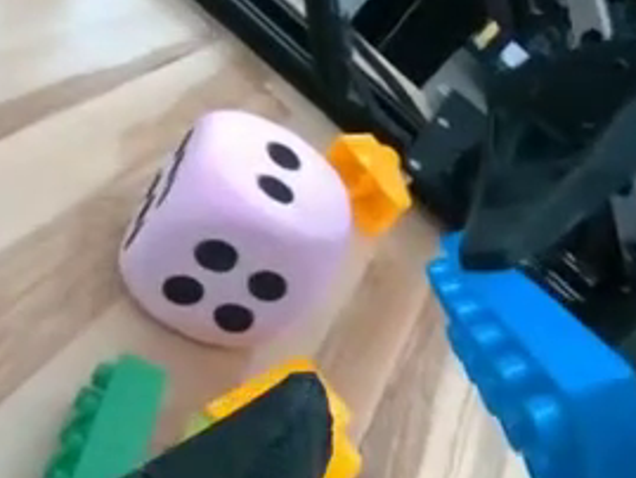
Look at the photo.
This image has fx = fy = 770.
The distance between the camera and the surface at (367, 72) comes out to 68.5 centimetres.
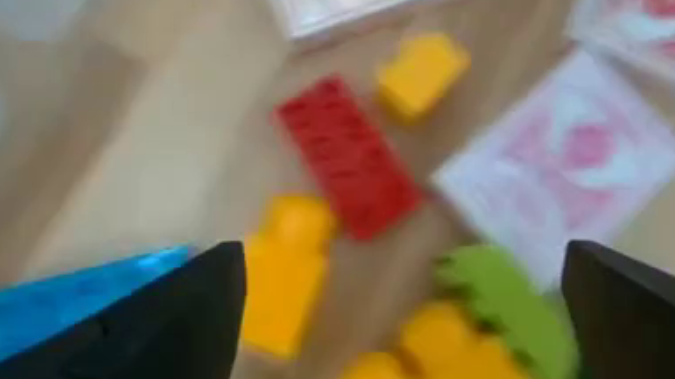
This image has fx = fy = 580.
The distance between the camera and the surface at (229, 245) comes out to 10.3 centimetres.
